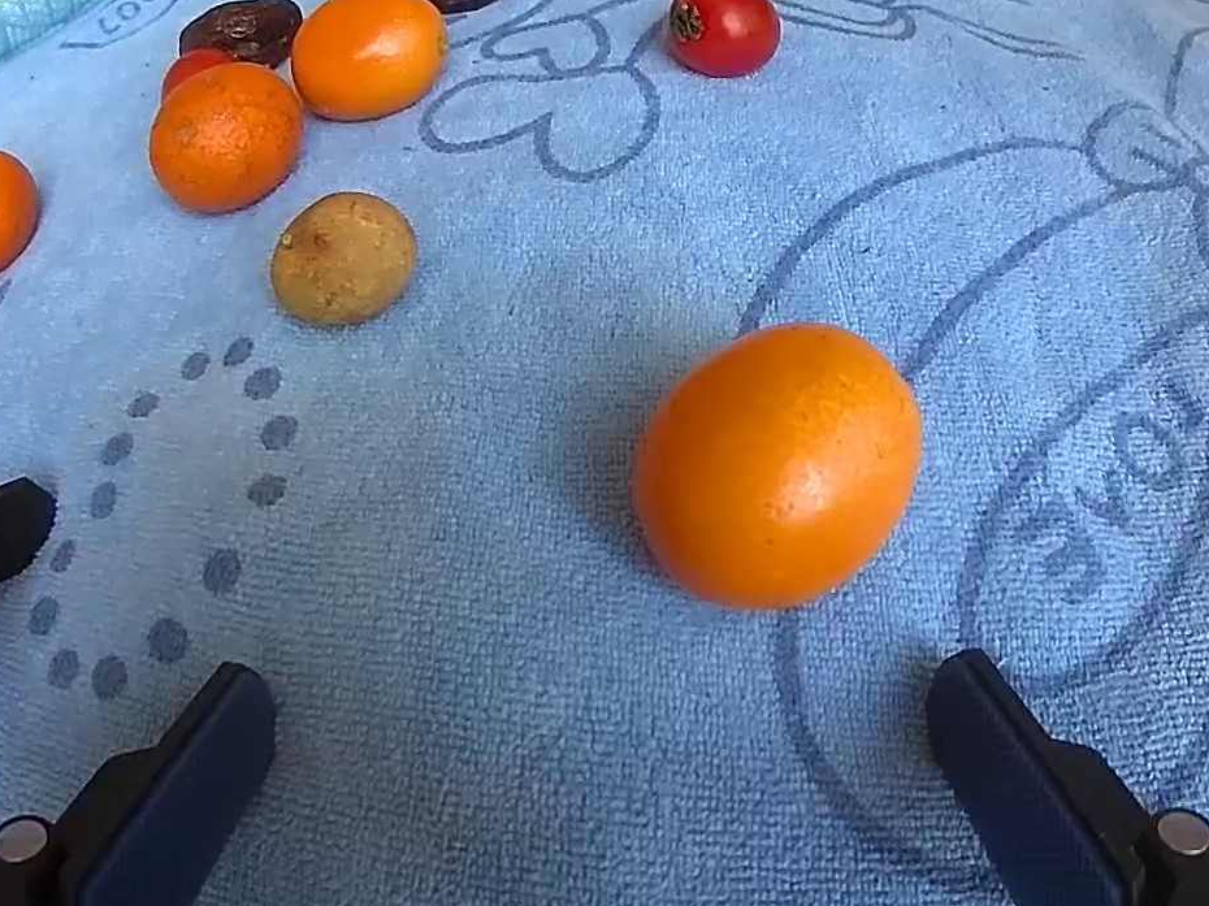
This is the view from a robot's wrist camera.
> Starting a slow downward pan at the top of the picture, which would a viewer see before the other: the oval orange fruit at [372, 47] or the large orange at [776, 464]?
the oval orange fruit
> Coming at the large orange at [776, 464] from the same side as the oval orange fruit at [372, 47]: is that the right or left in the camera image?
left
> In a mirror-image copy of the picture, is the oval orange fruit at [372, 47] farther left than the large orange at [776, 464]?
no
